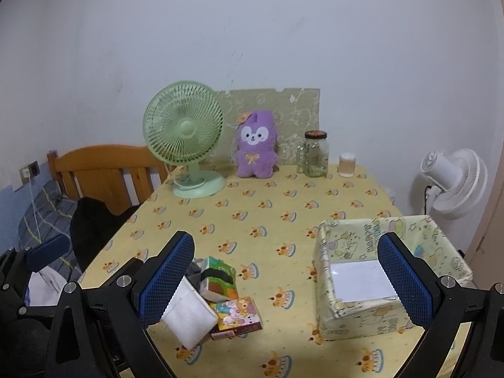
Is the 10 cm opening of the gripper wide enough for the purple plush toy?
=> no
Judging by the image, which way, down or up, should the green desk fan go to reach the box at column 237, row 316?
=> down
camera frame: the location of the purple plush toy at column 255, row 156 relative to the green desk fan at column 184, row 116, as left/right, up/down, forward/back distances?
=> 14.8 cm to the right, 8.6 cm down, 21.5 cm forward
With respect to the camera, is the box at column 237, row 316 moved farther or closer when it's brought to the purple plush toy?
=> farther
